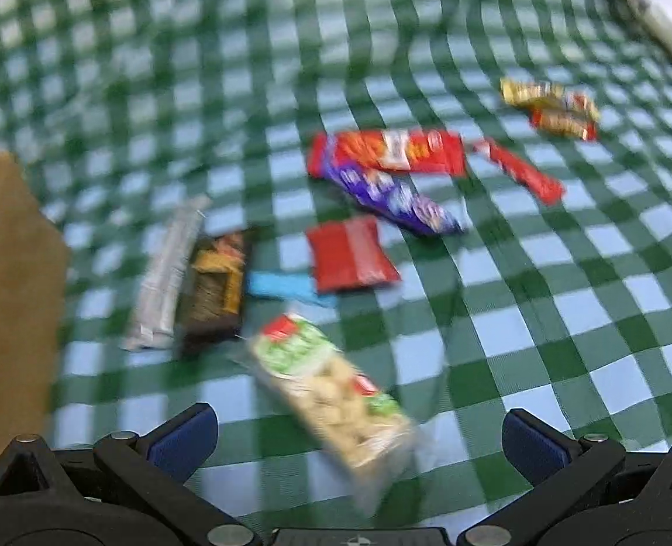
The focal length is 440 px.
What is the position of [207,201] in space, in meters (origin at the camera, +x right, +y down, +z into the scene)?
(-0.117, -0.066, 0.385)

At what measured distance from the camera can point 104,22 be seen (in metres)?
0.46

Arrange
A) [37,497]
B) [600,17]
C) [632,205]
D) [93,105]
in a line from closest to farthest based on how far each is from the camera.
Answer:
[37,497]
[632,205]
[93,105]
[600,17]

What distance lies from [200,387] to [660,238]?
0.36 metres

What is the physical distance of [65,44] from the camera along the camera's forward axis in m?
0.46

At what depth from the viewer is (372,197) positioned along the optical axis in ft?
1.09

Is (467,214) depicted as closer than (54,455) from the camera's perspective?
No

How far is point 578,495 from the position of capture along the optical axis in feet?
0.19

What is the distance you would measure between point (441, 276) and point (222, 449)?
177 millimetres

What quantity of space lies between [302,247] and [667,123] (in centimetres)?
45.8

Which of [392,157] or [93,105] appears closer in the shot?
[392,157]

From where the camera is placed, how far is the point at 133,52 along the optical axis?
0.43m

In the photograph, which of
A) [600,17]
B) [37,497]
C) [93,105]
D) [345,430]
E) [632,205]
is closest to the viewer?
[37,497]

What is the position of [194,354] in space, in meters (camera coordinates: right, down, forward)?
(-0.094, 0.052, 0.275)

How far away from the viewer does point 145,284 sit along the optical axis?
32.4cm

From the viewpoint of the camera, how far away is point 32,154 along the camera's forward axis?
1.477ft

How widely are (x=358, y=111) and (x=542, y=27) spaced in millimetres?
332

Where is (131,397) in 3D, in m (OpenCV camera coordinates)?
(-0.137, 0.080, 0.260)

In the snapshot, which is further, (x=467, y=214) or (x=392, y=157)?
(x=392, y=157)

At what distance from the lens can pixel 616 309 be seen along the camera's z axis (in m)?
0.25

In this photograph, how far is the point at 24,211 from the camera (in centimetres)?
30.7

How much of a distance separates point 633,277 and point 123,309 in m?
0.39

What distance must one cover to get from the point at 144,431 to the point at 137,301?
0.383 ft
